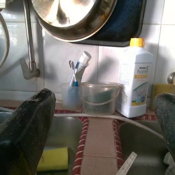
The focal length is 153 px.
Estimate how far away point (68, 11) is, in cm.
40.7
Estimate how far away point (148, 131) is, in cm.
43.7
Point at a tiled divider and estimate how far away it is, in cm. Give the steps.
Location: (97, 140)
Edge pixels: (84, 149), (115, 152)
Apparent span = √((115 - 84)² + (152 - 149)²) = 31 px
Actual span ≈ 6.3 cm
Depth = focal length · actual span / apparent span = 153 · 6.3 / 31 = 31.1 cm
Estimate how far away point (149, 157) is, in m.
0.471
